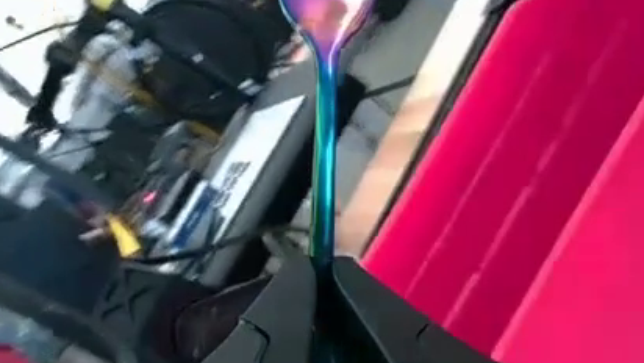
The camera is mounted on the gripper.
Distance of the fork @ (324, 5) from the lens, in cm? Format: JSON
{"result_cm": 10.6}

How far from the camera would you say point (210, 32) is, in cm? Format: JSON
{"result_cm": 105.7}

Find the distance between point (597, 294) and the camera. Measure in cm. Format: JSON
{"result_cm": 14.8}

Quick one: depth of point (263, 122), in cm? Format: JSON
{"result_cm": 80.8}

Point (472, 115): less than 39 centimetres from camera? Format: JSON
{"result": true}

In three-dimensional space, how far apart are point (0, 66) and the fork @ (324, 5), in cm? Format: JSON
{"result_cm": 350.9}

